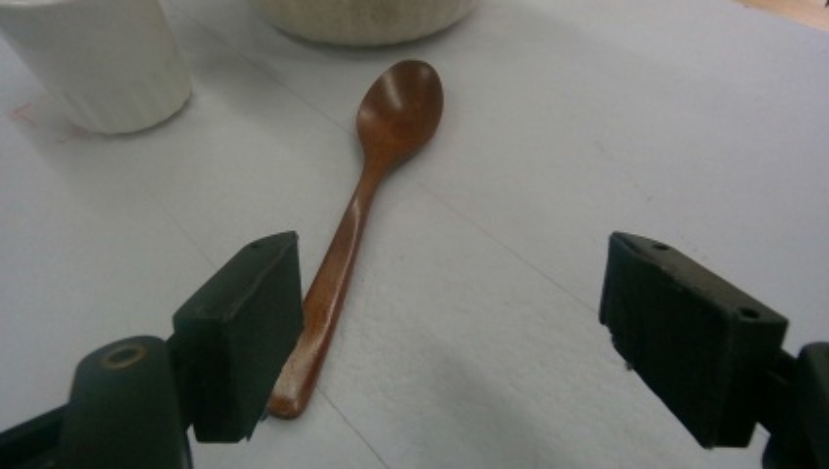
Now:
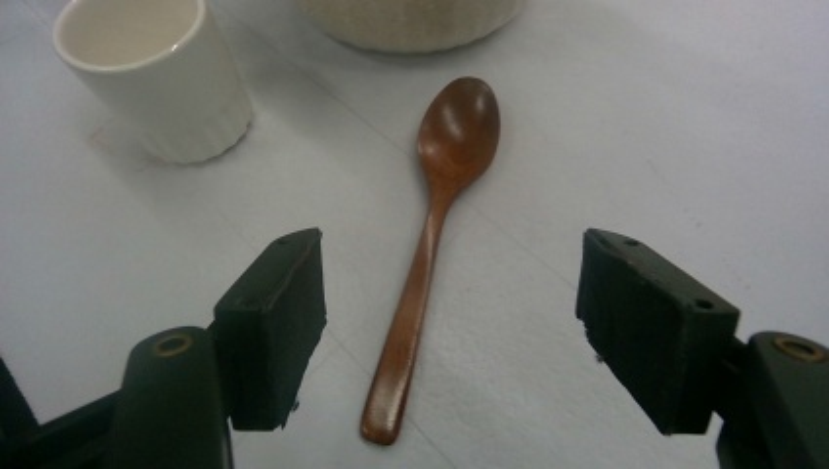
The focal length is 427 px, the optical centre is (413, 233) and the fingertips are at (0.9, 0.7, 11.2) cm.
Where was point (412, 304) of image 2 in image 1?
[335, 266]
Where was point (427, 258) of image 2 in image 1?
[354, 223]
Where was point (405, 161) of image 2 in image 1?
[345, 138]
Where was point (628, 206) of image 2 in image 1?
[576, 180]
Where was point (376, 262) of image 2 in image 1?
[302, 230]
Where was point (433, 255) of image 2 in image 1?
[361, 220]
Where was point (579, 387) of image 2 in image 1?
[523, 358]
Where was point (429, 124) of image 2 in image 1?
[370, 100]
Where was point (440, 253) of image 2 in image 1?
[373, 220]
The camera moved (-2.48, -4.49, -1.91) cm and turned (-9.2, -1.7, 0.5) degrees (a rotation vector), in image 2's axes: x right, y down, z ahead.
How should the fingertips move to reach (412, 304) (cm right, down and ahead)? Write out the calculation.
Match in image 1: (335, 266)
Lens distortion: small
Corrected for the turn = (335, 266) rotated by (9.2, 1.7, -0.5) degrees = (348, 198)
Parallax in y = 198 - 304 = -106 px
Pixels from centre = 198 - 233 = -35 px
Depth = (focal length * move down - pixels from centre * move ahead) / parallax = (427 * (-4.49) - (-35) * (-1.91)) / (-106) = (-1917.23 - 66.85) / (-106) = -1984.08 / (-106) = 18.7 cm
Right of the camera = (x - centre x) * depth / focal length = (412 - 413) * 18.7 / 427 = 0.0 cm
Down from the camera = (y - centre y) * depth / focal length = (304 - 233) * 18.7 / 427 = 3.1 cm
Offset = (right, down, depth) - fingertips = (0.0, 3.1, 18.7) - (0.9, 0.7, 11.2) = (-0.9, 2.4, 7.5) cm
Between the fingers? no
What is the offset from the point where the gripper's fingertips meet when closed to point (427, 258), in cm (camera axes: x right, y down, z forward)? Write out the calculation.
Match in image 1: (354, 223)
Lens distortion: small
Corrected for the turn = (354, 223) rotated by (9.2, 1.7, -0.5) degrees = (366, 154)
Parallax in y = 154 - 258 = -104 px
Pixels from centre = 154 - 233 = -79 px
Depth = (focal length * move down - pixels from centre * move ahead) / parallax = (427 * (-4.49) - (-79) * (-1.91)) / (-104) = (-1917.23 - 150.89) / (-104) = -2068.12 / (-104) = 19.9 cm
Right of the camera = (x - centre x) * depth / focal length = (427 - 413) * 19.9 / 427 = 0.7 cm
Down from the camera = (y - centre y) * depth / focal length = (258 - 233) * 19.9 / 427 = 1.2 cm
Offset = (right, down, depth) - fingertips = (0.7, 1.2, 19.9) - (0.9, 0.7, 11.2) = (-0.2, 0.5, 8.7) cm
Between the fingers? no
